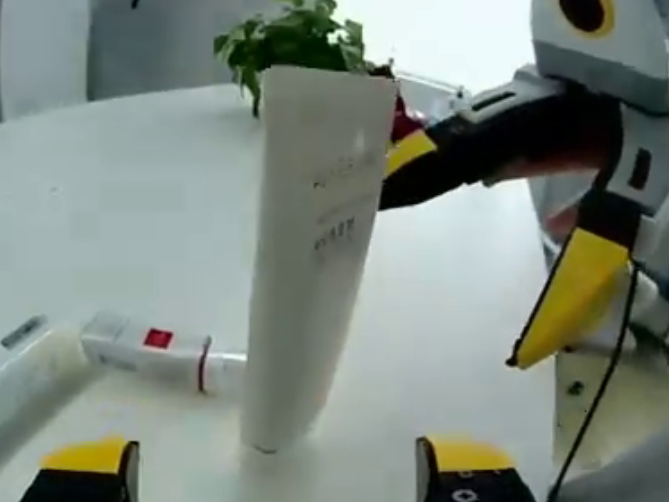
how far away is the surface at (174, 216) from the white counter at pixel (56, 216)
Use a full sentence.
Measured in 3D, the distance from the white counter at pixel (56, 216) to the surface at (174, 216) is 14.3 centimeters.
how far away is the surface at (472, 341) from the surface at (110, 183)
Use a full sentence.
Measured in 3D, the distance from the surface at (110, 183) to the surface at (472, 341) is 46.9 centimeters.
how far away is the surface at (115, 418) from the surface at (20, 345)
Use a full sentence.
Measured in 3D, the distance from the surface at (20, 345) to the surface at (115, 418) is 7.2 centimeters.
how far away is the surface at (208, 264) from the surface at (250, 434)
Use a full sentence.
Measured in 3D, the distance from the surface at (250, 434) to the surface at (208, 264) is 20.3 centimeters.
